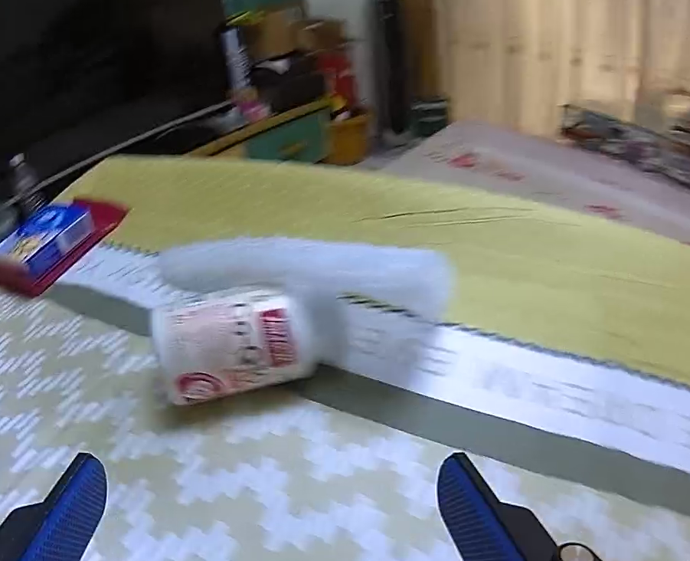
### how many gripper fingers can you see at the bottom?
there are two gripper fingers.

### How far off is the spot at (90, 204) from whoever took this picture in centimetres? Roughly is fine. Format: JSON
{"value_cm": 37}

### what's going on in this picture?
a gripper is held over a patterned cloth where a white labelled container lies on its side by a whitish roll, with a blue box on something red off to the left.

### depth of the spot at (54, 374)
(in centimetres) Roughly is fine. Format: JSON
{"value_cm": 23}

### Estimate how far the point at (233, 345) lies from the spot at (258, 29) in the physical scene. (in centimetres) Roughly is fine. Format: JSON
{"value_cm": 200}

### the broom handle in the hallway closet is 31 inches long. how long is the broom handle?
it's 31 inches long.

